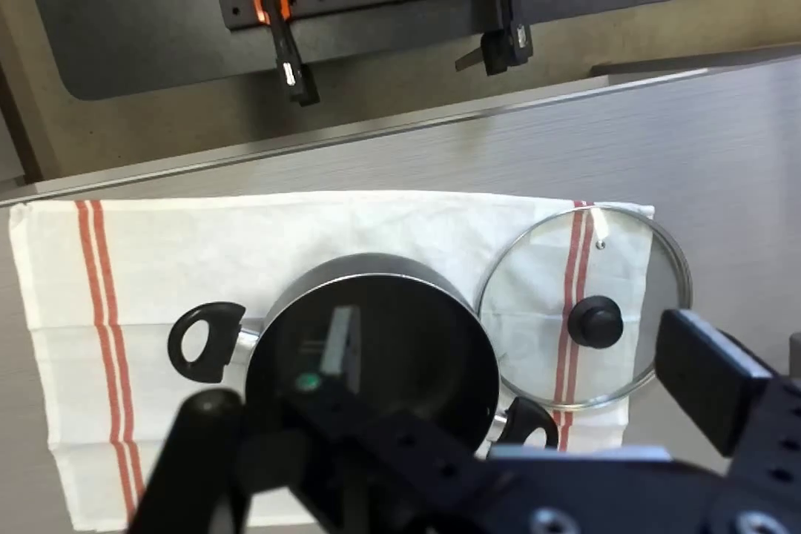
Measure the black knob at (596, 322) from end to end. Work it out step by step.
Real size ~ 6.2 cm
Endpoints: (567, 322), (623, 322)
Size in pixels = 623 - 567 = 56 px
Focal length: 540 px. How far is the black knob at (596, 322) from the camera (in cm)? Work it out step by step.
Depth = focal length * real size / size in pixels = 540 * 6.2 / 56 = 59.8 cm
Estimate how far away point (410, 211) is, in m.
0.590
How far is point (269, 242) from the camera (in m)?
0.588
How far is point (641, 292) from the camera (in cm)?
62.5
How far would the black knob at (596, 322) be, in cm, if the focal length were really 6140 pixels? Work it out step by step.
Depth = focal length * real size / size in pixels = 6140 * 6.2 / 56 = 679.8 cm
